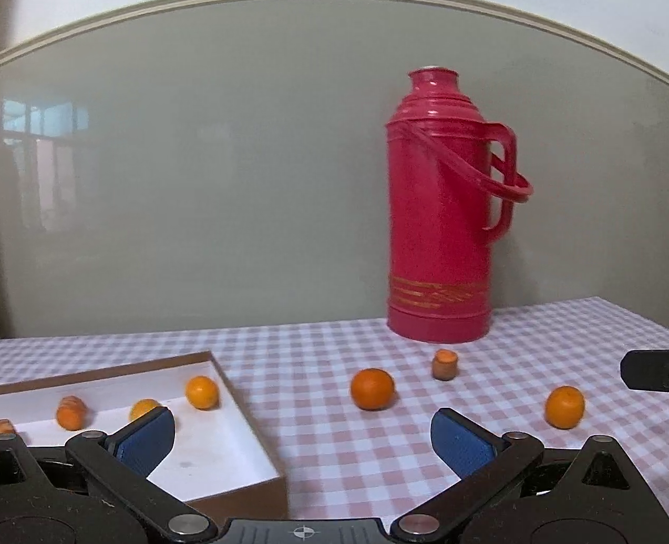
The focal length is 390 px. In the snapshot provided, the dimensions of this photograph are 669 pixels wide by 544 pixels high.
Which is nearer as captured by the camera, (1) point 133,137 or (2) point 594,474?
(2) point 594,474

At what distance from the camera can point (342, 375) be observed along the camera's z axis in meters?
0.418

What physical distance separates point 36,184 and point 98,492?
2.235ft

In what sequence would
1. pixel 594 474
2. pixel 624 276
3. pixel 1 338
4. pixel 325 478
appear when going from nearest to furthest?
pixel 594 474 < pixel 325 478 < pixel 1 338 < pixel 624 276

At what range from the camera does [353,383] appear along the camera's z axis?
35.2cm

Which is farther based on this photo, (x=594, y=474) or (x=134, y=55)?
(x=134, y=55)

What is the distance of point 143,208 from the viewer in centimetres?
56.2

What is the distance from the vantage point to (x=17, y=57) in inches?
18.38

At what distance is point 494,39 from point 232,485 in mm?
759

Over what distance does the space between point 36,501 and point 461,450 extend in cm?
11.6

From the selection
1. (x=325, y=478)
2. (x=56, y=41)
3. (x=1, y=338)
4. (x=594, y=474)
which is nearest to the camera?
(x=594, y=474)

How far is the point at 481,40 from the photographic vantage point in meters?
0.576

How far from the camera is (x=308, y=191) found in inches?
23.27

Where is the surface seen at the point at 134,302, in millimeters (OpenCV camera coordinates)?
(-327, 45, 585)

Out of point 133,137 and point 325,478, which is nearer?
point 325,478

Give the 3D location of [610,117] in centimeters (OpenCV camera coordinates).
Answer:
(58.4, -34.1, 63.0)

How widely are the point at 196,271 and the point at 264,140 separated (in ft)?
0.748

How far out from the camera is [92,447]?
7.6cm

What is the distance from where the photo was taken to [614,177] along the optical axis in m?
0.652

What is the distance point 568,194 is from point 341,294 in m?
0.475

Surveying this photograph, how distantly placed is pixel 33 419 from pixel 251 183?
1.436 feet

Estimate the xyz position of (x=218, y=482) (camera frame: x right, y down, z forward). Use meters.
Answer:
(-0.082, 0.150, 0.245)

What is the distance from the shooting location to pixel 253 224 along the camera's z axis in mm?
590
